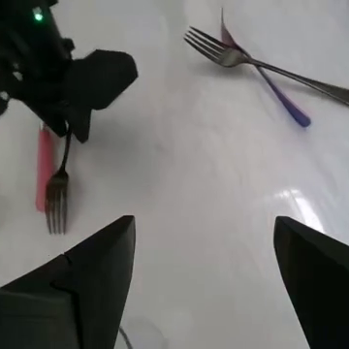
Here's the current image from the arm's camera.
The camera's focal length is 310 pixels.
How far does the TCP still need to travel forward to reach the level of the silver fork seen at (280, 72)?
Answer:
Close to 10.4 in.
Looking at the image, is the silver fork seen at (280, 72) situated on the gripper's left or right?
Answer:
Right, no doubt.
